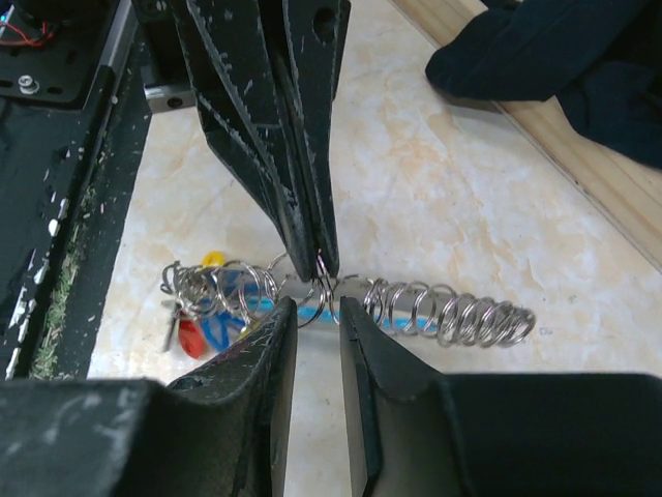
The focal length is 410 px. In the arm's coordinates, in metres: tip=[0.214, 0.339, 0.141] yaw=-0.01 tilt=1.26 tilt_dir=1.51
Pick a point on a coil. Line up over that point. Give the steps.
Coil: pixel (240, 289)
Going straight down, the gripper lands at: (293, 355)
Gap right in the picture ~ -0.029 m
Gap up in the picture ~ 0.006 m
Picture right, in the arm's axes = (cos(yaw), sin(yaw)) = (cos(-0.01), sin(-0.01)) = (1.000, -0.010)
Picture up, in the arm's axes = (-sin(yaw), cos(yaw)) = (0.010, 1.000)
Move = gap right * picture right + gap up * picture up = -0.029 * (1.000, -0.010) + 0.006 * (0.010, 1.000) = (-0.029, 0.006) m
Target = tip + move = (0.214, 0.339) + (-0.029, 0.006) = (0.185, 0.345) m
Length of the move = sqrt((-0.029)**2 + 0.006**2) = 0.030 m
Already lined up (within 0.02 m)? 0.030 >= 0.02, so no
